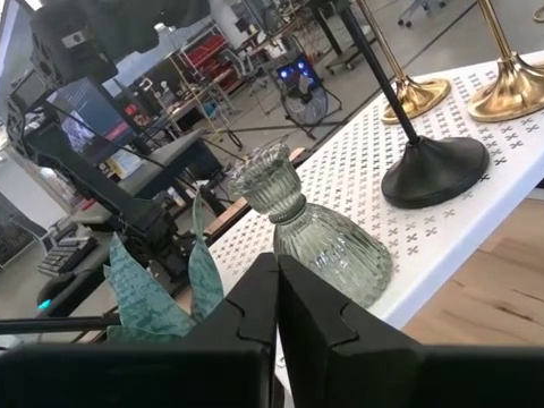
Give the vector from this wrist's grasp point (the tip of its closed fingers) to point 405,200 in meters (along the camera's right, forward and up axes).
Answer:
(0.084, 0.136, 0.022)

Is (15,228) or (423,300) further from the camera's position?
(15,228)

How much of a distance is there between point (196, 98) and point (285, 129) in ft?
5.077

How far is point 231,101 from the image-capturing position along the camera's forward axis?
4899 millimetres

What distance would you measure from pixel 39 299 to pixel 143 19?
90.4 cm

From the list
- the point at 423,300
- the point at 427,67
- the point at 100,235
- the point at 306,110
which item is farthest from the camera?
the point at 306,110

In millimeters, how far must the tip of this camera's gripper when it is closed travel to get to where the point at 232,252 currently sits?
239

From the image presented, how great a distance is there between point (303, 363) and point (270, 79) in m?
5.150

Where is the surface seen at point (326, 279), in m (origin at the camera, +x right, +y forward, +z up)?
(0.030, 0.206, -0.042)

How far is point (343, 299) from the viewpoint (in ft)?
0.245

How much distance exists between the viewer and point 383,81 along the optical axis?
230 mm

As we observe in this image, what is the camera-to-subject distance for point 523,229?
1.228 ft

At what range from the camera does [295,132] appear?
3.684 m

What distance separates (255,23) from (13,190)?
3589 mm

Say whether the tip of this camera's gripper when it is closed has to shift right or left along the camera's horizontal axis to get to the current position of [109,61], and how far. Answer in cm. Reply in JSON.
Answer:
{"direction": "left", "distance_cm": 16.0}

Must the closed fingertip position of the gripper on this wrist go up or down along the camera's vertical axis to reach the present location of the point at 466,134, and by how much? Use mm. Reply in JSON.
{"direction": "up", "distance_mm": 69}

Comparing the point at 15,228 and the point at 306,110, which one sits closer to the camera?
the point at 306,110

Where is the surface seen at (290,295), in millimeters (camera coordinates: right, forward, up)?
(4, 81, -20)

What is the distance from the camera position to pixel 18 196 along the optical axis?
4104mm

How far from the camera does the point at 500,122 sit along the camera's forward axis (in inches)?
10.29

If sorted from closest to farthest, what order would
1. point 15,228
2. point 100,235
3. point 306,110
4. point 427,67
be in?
point 100,235, point 427,67, point 306,110, point 15,228

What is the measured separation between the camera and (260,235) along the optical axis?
1.125ft

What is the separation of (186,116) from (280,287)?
4946 mm

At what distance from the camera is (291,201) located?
0.202 metres

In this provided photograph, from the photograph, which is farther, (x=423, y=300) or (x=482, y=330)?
(x=482, y=330)

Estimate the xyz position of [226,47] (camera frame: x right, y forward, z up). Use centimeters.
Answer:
(-59.6, 469.3, 201.5)

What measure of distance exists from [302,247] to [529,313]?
0.223 metres
